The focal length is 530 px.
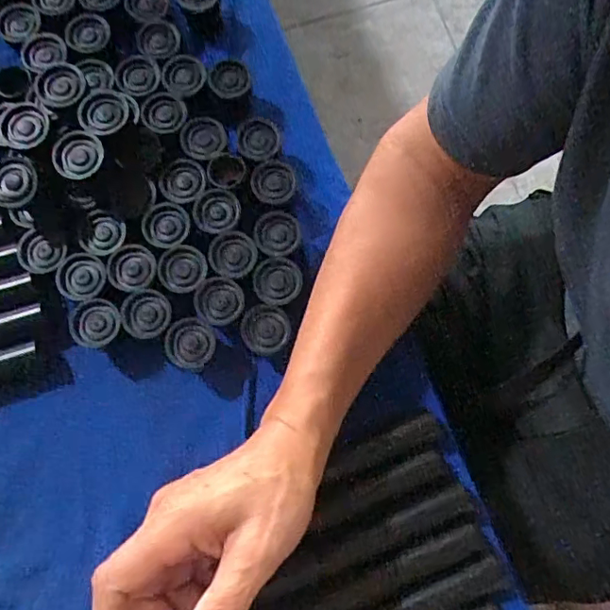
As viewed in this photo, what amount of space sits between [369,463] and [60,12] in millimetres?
402

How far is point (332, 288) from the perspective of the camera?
0.351m

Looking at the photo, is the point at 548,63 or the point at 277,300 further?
the point at 277,300

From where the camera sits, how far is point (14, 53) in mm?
396

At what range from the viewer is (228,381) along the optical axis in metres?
0.378

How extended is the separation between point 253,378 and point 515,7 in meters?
0.274

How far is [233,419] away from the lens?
1.259ft

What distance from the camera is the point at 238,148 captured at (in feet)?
1.295

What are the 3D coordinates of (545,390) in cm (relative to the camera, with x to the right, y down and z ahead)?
(20.5, 7.3, 45.0)

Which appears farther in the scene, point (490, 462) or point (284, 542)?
point (490, 462)

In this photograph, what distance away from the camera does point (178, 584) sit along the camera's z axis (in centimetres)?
29.2

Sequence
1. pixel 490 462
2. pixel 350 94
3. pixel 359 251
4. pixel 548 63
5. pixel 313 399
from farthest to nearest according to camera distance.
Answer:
pixel 350 94 → pixel 490 462 → pixel 359 251 → pixel 313 399 → pixel 548 63

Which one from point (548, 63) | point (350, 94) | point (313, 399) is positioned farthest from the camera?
point (350, 94)

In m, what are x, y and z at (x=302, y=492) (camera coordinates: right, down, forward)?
(-0.001, 0.102, 0.286)

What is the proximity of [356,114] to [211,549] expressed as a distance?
102.0cm

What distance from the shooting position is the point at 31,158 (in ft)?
1.211

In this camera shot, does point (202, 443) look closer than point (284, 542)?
No

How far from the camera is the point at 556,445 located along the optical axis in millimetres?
454

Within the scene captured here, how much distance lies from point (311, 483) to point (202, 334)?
133 millimetres

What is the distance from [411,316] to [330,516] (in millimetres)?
150

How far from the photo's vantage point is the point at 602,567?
1.498ft

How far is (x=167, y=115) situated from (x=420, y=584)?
0.381 meters

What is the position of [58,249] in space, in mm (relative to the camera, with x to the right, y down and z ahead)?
(-176, -39, 375)
